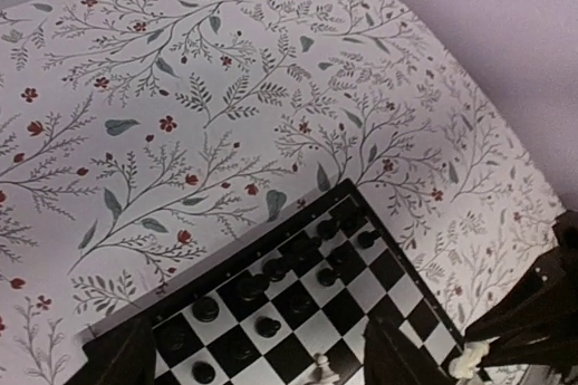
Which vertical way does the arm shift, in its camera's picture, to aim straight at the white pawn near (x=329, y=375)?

down

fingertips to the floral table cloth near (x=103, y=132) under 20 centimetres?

no

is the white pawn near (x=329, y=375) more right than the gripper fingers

yes

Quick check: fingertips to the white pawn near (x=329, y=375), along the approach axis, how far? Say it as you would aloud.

nine centimetres

